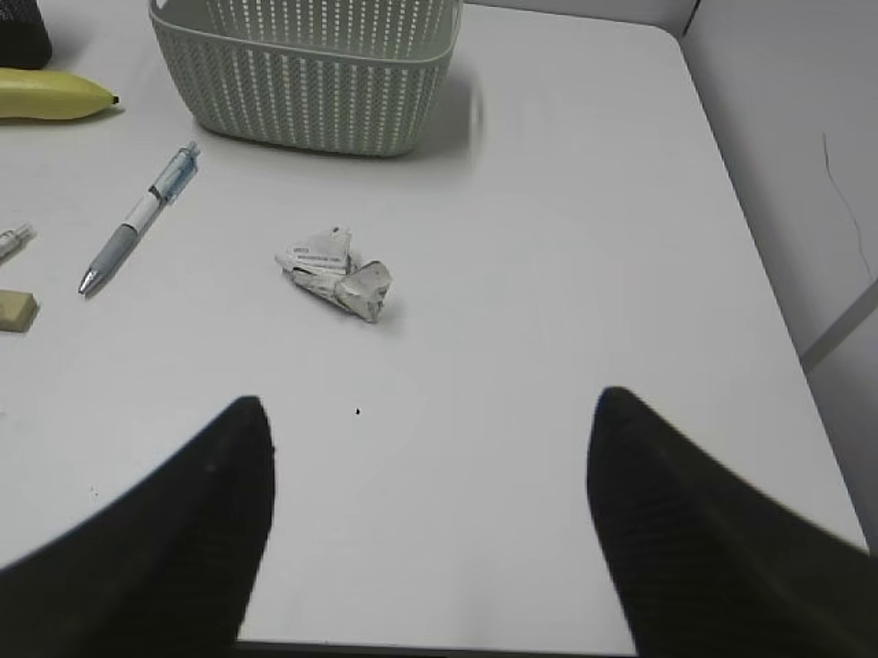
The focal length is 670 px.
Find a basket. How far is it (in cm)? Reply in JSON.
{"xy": [339, 76], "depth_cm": 44.3}
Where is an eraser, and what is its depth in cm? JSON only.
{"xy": [17, 305], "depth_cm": 38.1}
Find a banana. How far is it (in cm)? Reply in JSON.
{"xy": [32, 95], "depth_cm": 47.3}
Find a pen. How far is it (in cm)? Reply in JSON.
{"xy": [181, 167], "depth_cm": 47.2}
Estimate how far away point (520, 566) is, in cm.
33.6
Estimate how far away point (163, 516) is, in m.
0.080
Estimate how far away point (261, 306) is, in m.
0.415
